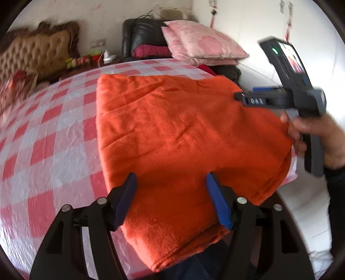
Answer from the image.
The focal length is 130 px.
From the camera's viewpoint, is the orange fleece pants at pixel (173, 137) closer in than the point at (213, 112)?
yes
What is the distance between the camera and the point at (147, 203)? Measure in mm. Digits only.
98
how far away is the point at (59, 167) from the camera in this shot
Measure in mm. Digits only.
121
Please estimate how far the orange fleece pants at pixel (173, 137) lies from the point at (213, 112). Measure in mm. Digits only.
76
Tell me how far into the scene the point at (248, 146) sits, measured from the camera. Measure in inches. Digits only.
6
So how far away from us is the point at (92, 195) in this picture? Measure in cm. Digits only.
11
